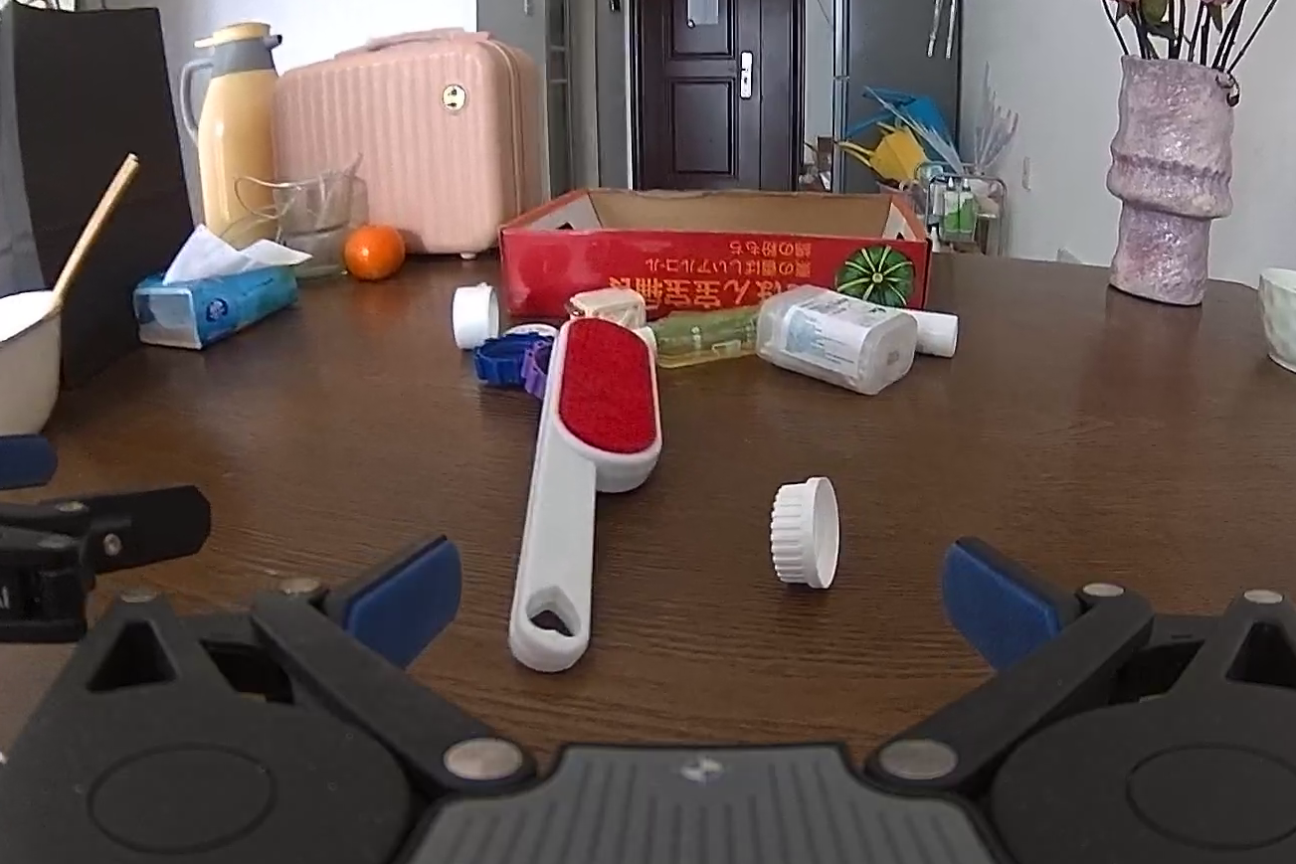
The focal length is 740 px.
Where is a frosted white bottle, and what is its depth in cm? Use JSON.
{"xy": [821, 334], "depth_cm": 43.8}
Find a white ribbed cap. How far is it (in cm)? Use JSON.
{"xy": [804, 527], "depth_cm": 25.5}
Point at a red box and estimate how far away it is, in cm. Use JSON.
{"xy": [688, 249], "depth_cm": 54.2}
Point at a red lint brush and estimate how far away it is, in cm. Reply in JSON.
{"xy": [600, 437], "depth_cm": 32.1}
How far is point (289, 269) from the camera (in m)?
0.62
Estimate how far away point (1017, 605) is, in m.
0.10
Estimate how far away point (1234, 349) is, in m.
0.52
